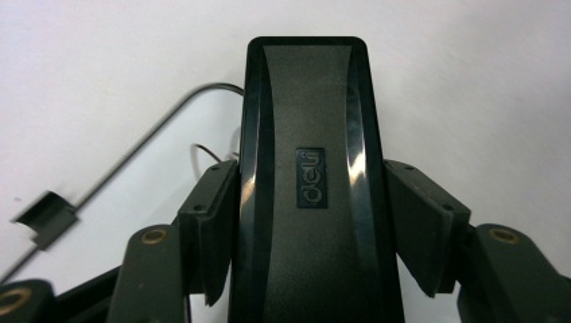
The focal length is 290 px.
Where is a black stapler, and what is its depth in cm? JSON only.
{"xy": [313, 167], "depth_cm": 8.7}
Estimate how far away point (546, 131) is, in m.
0.142
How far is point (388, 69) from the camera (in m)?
0.157
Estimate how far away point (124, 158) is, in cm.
13.4
